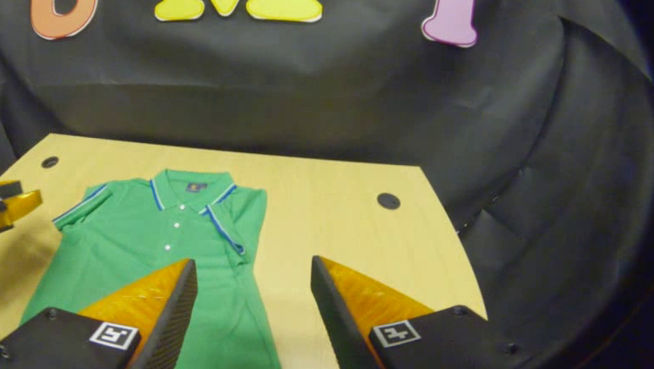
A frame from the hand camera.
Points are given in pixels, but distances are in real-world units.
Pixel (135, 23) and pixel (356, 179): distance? 25.8 inches.
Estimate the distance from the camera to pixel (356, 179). 25.7 inches.
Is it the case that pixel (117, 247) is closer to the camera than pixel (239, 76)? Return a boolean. True
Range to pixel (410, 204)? 24.1 inches.
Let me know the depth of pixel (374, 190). 24.8 inches.
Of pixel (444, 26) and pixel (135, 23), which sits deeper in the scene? Pixel (444, 26).
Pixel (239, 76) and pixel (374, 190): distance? 16.4 inches.
